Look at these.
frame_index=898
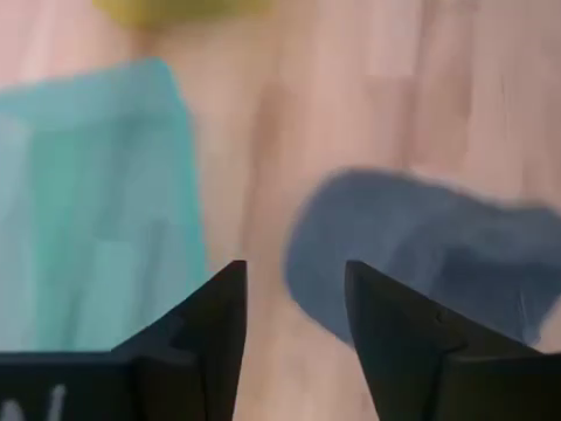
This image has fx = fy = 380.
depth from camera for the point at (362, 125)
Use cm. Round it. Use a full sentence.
Seen from the camera, the point at (362, 125) lies at a depth of 36 cm.
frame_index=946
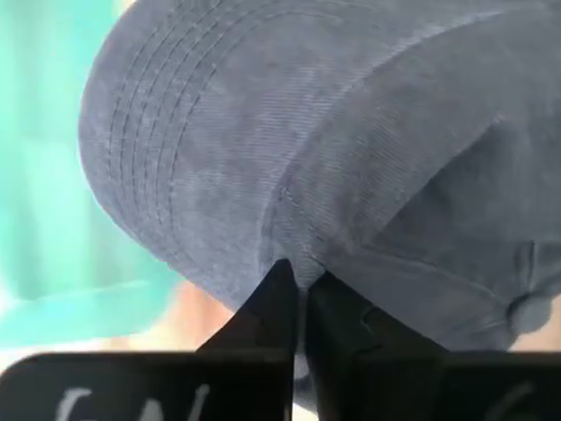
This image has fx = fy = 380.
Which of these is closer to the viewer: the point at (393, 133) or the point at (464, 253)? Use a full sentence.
In the depth comparison of the point at (393, 133) and the point at (464, 253), the closer one is the point at (393, 133).
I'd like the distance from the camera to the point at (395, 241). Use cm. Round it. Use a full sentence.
The camera sees the point at (395, 241) at a depth of 13 cm.
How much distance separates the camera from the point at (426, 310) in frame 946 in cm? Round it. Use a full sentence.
The depth of the point at (426, 310) in frame 946 is 13 cm.
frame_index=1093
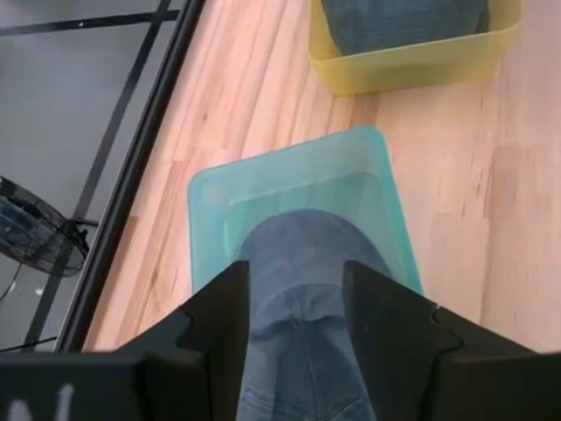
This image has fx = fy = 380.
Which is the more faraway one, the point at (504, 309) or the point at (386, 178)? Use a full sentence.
Of the point at (504, 309) and the point at (386, 178), the one with the larger depth is the point at (386, 178).
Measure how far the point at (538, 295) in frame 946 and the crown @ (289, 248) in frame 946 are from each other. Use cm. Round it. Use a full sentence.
Between the point at (538, 295) in frame 946 and the crown @ (289, 248) in frame 946, the distance is 11 cm.
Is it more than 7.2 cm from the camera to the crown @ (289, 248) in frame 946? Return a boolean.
true
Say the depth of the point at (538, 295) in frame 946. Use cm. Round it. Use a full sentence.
The depth of the point at (538, 295) in frame 946 is 15 cm.
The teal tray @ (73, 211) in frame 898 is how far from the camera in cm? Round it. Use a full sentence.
Looking through the camera, the teal tray @ (73, 211) in frame 898 is about 36 cm away.
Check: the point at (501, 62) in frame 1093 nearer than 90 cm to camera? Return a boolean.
true
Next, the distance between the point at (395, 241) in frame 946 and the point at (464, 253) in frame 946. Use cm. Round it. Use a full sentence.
Taking depth into account, the point at (395, 241) in frame 946 and the point at (464, 253) in frame 946 are 3 cm apart.
